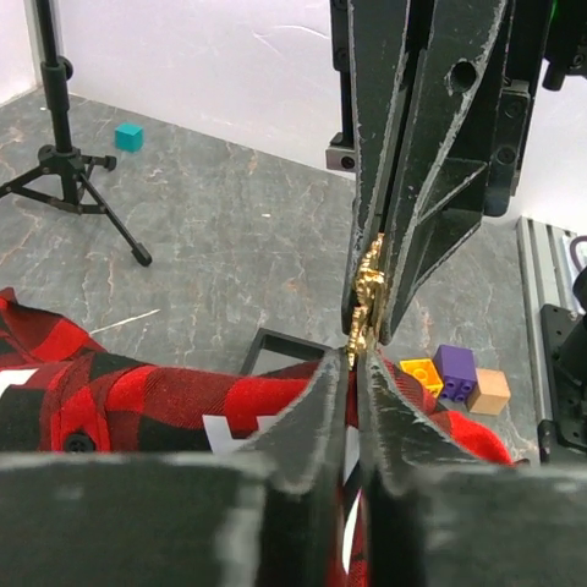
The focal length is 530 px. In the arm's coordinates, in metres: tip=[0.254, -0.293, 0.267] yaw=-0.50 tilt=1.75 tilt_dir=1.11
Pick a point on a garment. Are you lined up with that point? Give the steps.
Garment: pixel (4, 382)
Going straight down, the gripper lands: below the picture
Gap right in the picture: about -0.146 m
Gap up in the picture: about 0.061 m
Picture right, in the arm's axes = (cos(yaw), sin(yaw)) = (cos(-0.50), sin(-0.50)) = (0.878, -0.479)
Picture up, in the arm's axes = (-sin(yaw), cos(yaw)) = (0.479, 0.878)
Move = gap right * picture right + gap up * picture up = -0.146 * (0.878, -0.479) + 0.061 * (0.479, 0.878) = (-0.099, 0.123) m
New position = tip + move = (0.254, -0.293) + (-0.099, 0.123) = (0.155, -0.170) m
Distance to move = sqrt((-0.099)^2 + 0.123^2) = 0.158 m
Lined up (within 0.02 m)? 0.158 >= 0.02, so no
